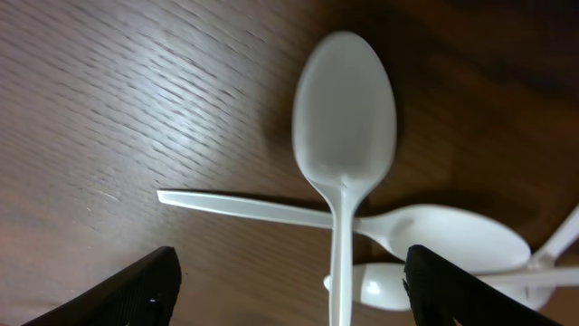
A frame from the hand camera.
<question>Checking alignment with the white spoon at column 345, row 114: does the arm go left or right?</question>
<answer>I'm going with right.</answer>
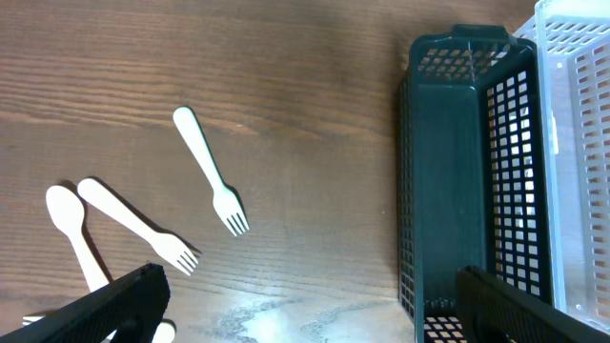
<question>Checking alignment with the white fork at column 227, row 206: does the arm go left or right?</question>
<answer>I'm going with left.</answer>
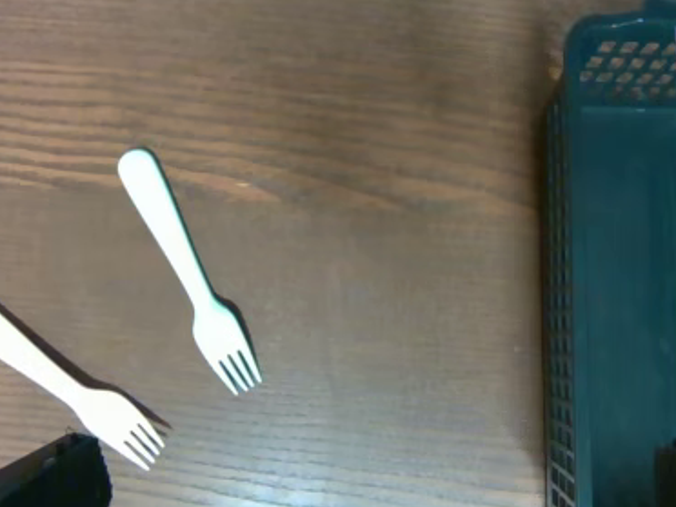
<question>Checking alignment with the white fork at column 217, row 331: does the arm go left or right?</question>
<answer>I'm going with left.</answer>
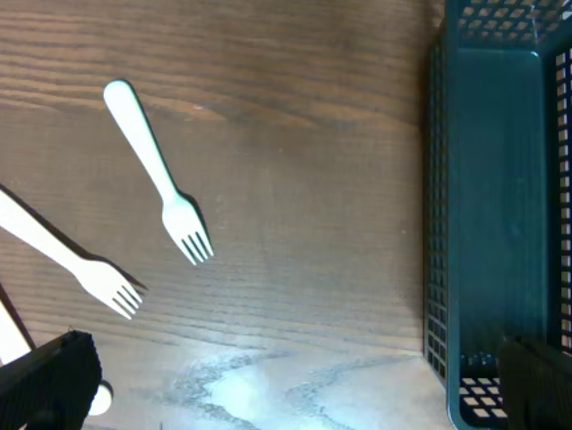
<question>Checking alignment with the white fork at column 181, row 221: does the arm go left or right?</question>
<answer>I'm going with left.</answer>
